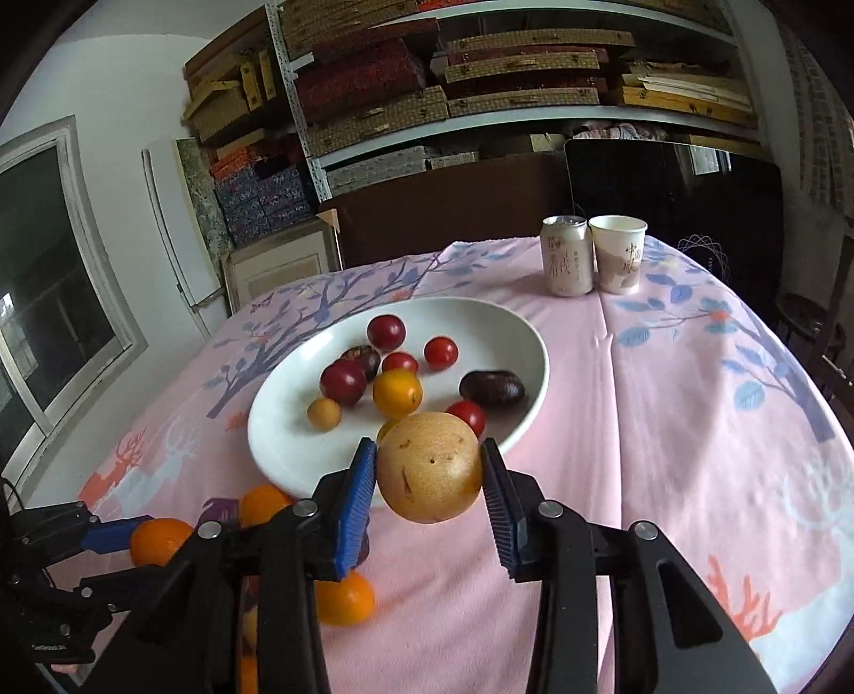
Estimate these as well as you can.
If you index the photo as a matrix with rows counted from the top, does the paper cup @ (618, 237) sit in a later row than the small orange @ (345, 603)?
no
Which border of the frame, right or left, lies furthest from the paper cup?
left
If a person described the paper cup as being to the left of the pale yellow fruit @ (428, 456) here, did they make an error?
yes
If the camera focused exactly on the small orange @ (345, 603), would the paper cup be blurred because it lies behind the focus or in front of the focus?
behind the focus
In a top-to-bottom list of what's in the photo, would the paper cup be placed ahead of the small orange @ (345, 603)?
yes
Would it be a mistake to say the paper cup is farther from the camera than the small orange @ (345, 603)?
no
